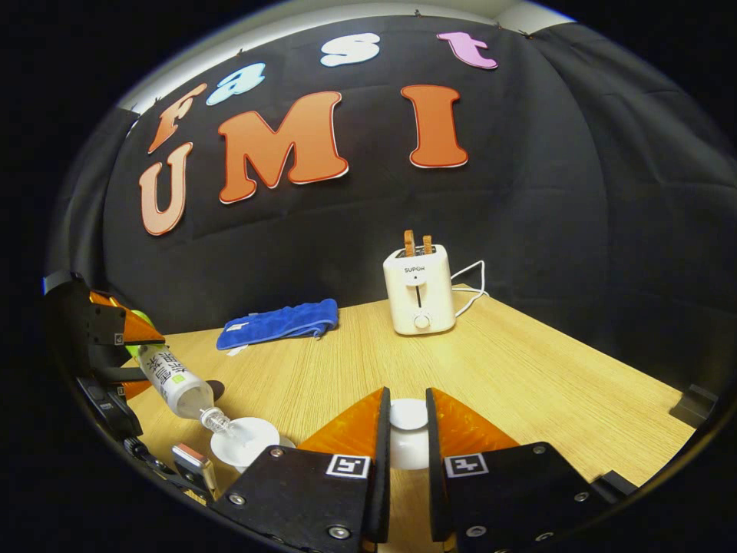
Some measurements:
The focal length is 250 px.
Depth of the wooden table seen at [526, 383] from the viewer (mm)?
232 millimetres
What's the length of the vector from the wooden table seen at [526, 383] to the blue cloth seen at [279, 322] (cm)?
57.1 centimetres
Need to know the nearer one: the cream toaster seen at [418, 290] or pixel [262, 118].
the cream toaster seen at [418, 290]
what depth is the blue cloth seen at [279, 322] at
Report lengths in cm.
61.1 centimetres
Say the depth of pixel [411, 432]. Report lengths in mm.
102 millimetres
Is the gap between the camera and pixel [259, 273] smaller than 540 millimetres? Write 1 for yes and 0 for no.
0
